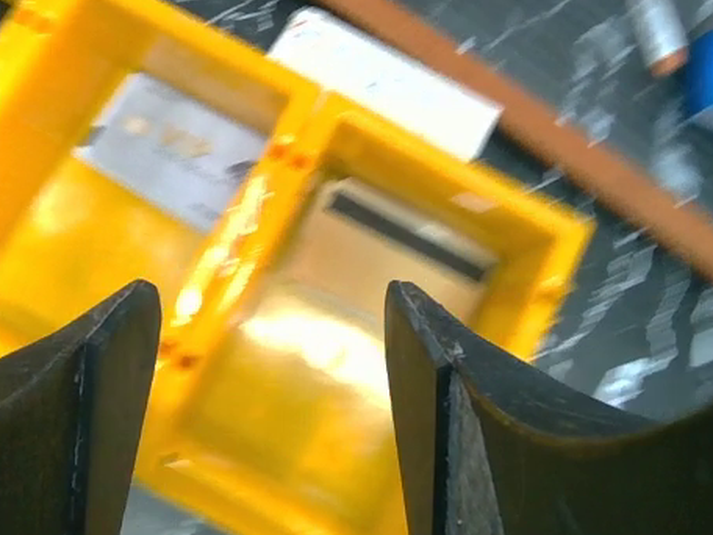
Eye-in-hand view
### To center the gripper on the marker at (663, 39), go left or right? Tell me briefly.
Right, no doubt.

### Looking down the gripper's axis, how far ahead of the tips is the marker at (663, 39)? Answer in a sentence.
I'd say 20.3 cm.

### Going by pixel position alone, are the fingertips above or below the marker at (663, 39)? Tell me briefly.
The fingertips appear below the marker at (663, 39) in the 2D image.

